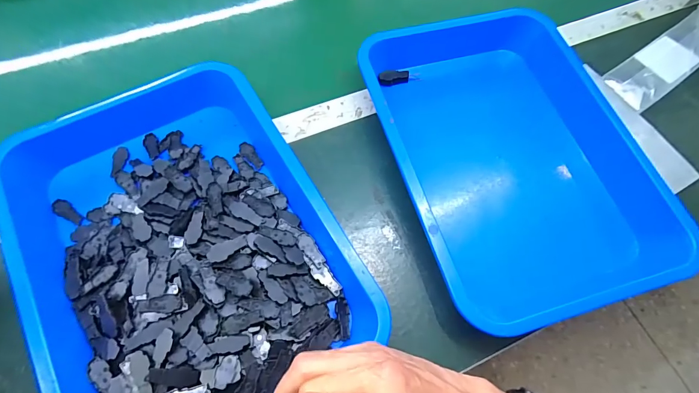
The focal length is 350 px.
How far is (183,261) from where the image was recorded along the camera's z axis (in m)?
0.333

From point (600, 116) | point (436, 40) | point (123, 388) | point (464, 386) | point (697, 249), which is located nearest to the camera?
point (464, 386)

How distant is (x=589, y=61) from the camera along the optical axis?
19.79 inches

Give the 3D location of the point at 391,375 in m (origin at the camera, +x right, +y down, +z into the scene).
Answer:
(0.025, 0.106, 0.209)

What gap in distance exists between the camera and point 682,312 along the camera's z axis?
1122 millimetres

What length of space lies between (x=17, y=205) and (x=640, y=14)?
837mm

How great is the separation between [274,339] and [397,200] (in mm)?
195

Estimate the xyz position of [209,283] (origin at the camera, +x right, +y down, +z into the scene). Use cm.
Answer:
(-13.1, 8.1, 32.8)

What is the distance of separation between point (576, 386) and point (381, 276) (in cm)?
100.6

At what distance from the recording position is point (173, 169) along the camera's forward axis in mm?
385

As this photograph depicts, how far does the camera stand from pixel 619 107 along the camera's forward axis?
459 mm

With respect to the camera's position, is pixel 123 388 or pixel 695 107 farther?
pixel 695 107

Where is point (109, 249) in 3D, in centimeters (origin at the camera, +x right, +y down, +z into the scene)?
(-23.4, 5.2, 34.0)

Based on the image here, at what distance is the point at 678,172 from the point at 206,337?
1.816ft

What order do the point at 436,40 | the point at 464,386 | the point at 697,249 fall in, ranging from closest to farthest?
the point at 464,386 < the point at 697,249 < the point at 436,40

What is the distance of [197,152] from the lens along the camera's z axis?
0.402 metres

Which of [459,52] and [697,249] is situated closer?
[697,249]

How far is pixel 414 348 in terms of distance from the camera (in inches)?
13.50

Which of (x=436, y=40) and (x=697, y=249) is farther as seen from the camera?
(x=436, y=40)

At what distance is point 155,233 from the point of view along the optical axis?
34.7 centimetres

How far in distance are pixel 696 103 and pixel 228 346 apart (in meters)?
0.643

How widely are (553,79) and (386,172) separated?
24.9 centimetres

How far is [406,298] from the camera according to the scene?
1.175 ft
